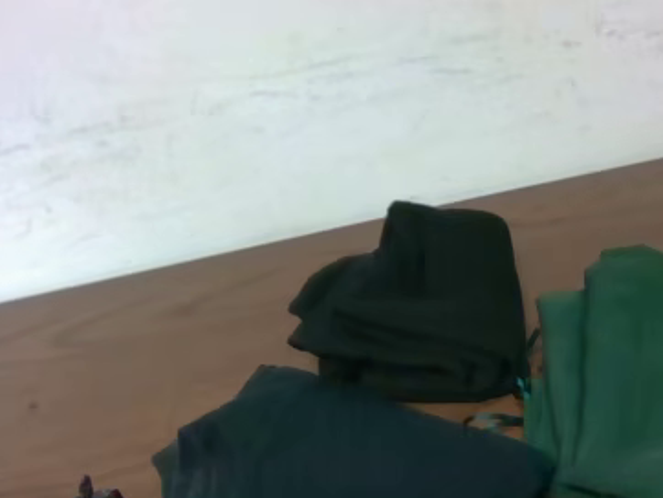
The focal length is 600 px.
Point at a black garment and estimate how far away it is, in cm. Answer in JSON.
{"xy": [411, 328], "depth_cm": 34.3}
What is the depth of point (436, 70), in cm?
56.4
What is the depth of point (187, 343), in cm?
47.7
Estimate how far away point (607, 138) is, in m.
0.62
